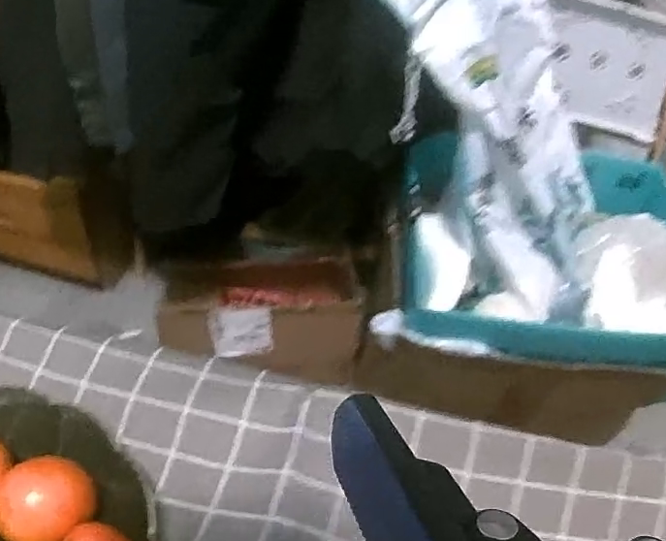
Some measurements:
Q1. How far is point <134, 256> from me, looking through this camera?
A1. 976 mm

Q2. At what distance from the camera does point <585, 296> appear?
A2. 558 mm

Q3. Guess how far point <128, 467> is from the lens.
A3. 324 mm

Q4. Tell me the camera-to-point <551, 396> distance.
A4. 579 mm

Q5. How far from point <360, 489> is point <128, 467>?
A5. 259 mm

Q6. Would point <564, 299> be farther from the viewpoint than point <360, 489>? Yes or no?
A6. yes

